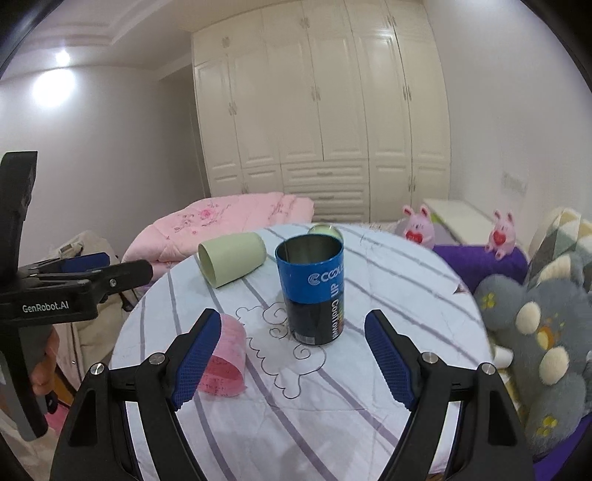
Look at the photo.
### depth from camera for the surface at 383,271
Estimated at 13.8 inches.

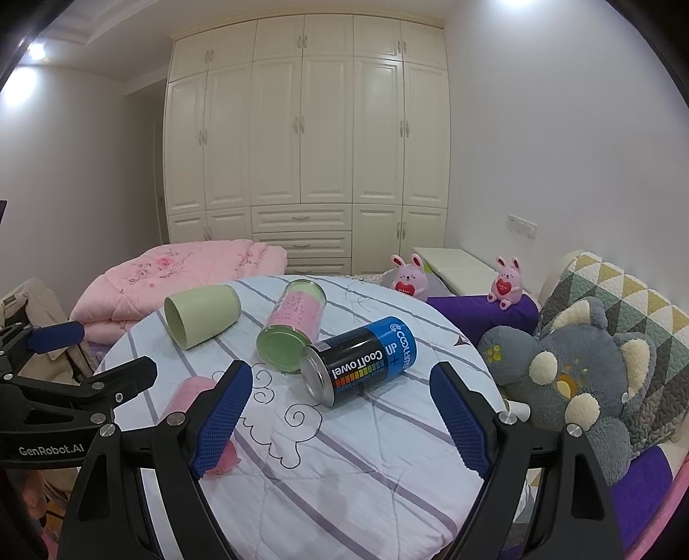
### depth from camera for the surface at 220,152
Estimated at 68.7 inches.

